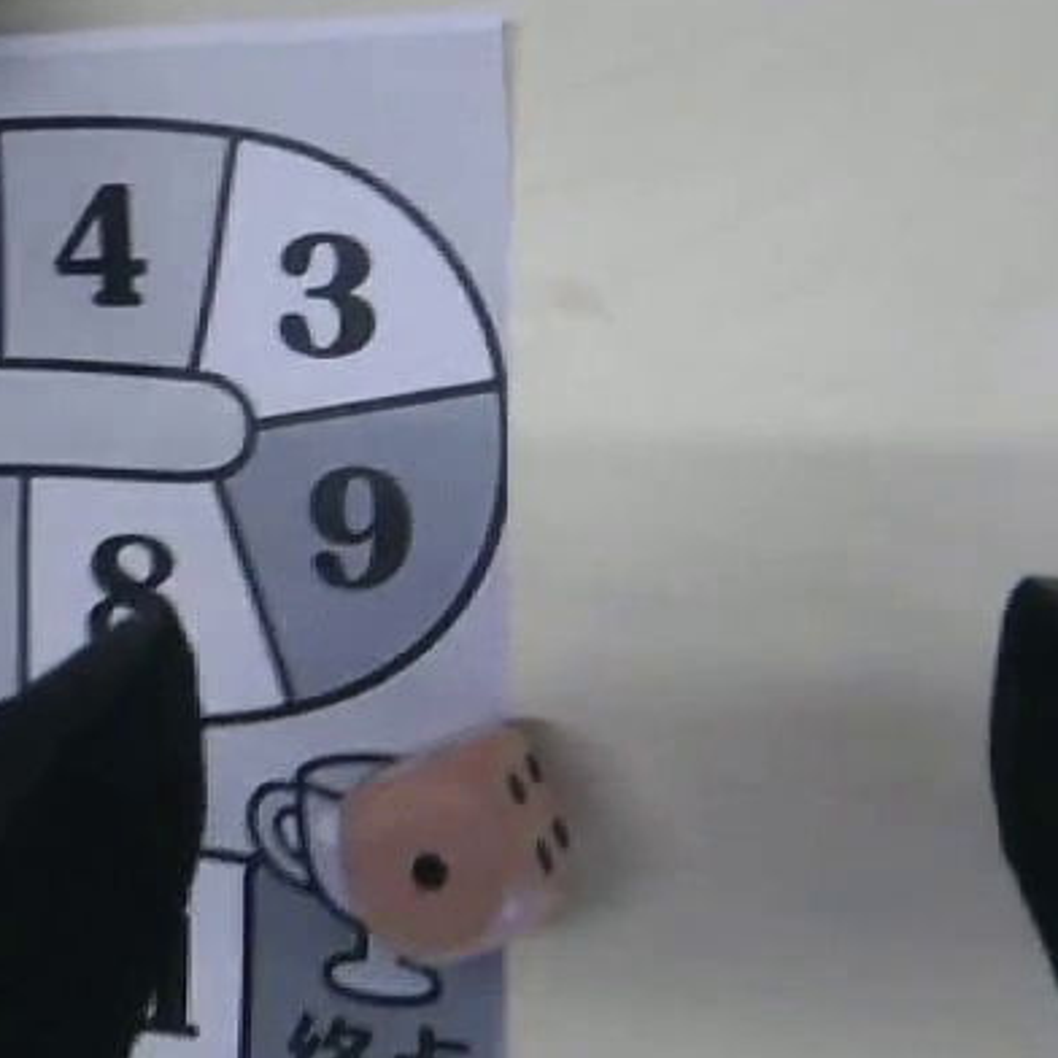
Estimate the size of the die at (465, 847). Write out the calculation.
Actual size ≈ 3.8 cm
Endpoints: (349, 895), (564, 807)
Apparent size = sqrt((564 - 349)^2 + (895 - 807)^2) = 232 px
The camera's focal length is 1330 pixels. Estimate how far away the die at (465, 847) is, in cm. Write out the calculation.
Distance = focal length * actual size / apparent size = 1330 * 3.8 / 232 = 21.8 cm
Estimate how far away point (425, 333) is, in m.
0.234
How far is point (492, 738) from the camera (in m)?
0.215
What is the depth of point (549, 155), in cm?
22.9
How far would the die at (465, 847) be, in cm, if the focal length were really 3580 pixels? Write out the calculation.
Distance = focal length * actual size / apparent size = 3580 * 3.8 / 232 = 58.6 cm
